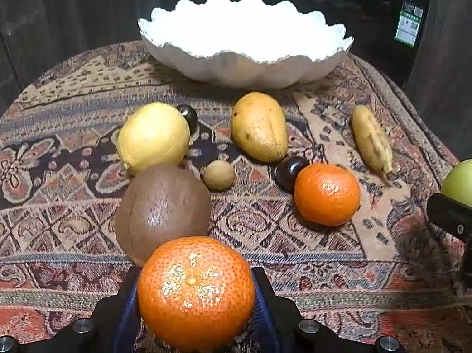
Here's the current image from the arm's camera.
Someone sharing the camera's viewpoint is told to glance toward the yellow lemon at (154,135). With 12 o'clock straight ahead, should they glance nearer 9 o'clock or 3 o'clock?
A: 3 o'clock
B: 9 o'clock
B

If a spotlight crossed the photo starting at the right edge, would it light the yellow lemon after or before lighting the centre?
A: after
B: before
A

